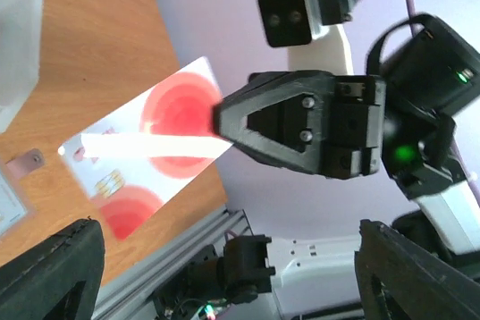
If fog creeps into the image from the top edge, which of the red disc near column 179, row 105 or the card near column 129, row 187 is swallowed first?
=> the red disc
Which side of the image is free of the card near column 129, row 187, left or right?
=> right
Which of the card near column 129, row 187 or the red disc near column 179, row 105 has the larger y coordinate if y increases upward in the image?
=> the red disc
